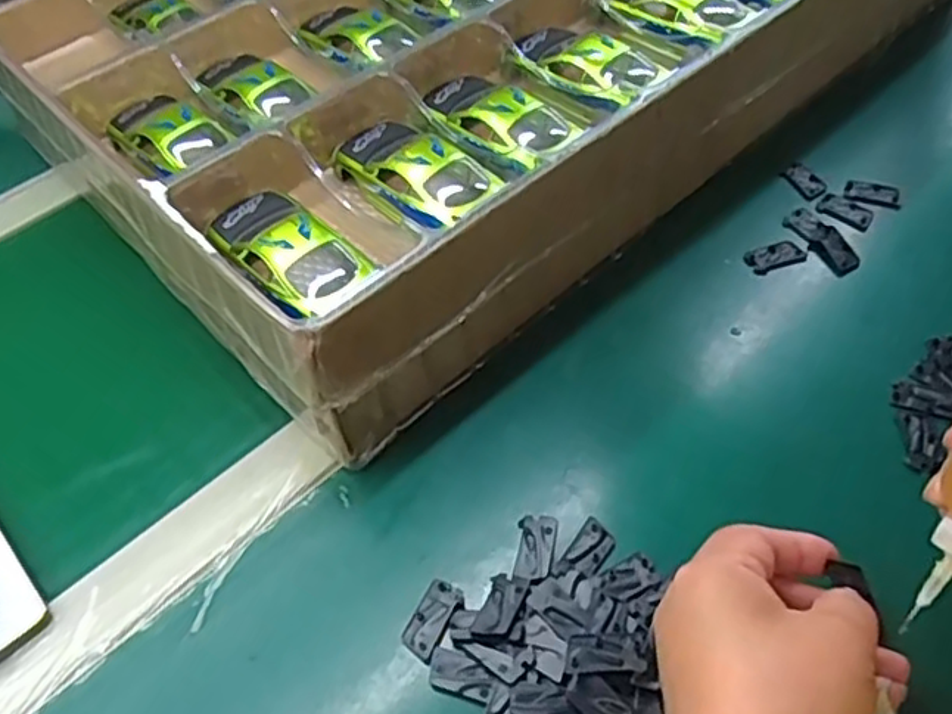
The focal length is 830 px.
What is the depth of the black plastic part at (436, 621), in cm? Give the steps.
Edges: (453, 585), (411, 653)
True size: about 3.7 cm
Size in pixels = sqrt((453 - 411)^2 + (653 - 585)^2) = 80 px
Distance = focal length * true size / size in pixels = 830 * 3.7 / 80 = 38.4 cm
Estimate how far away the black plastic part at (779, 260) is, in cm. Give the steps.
Edges: (747, 266), (802, 248)
True size: about 3.7 cm
Size in pixels = sqrt((802 - 747)^2 + (266 - 248)^2) = 58 px
Distance = focal length * true size / size in pixels = 830 * 3.7 / 58 = 52.9 cm
